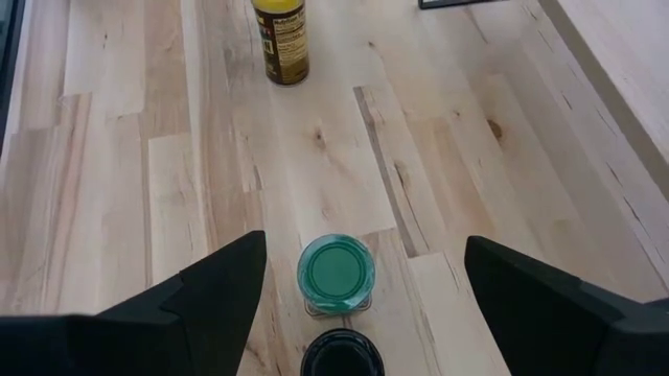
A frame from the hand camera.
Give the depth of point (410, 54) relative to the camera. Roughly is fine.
It's roughly 401 millimeters from the lens.
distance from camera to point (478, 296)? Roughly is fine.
I'd say 99 millimeters.
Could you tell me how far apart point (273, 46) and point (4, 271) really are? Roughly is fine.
I'd say 310 millimeters.
